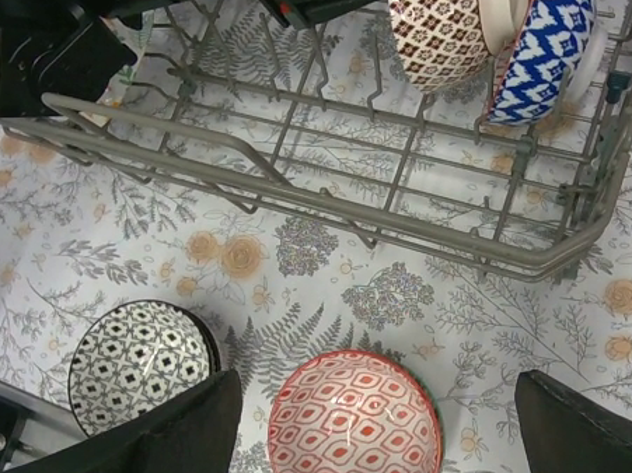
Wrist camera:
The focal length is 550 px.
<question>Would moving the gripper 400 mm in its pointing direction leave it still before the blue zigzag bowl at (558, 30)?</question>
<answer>nope</answer>
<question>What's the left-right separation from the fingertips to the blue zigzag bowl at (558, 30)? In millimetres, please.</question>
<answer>right 104</answer>
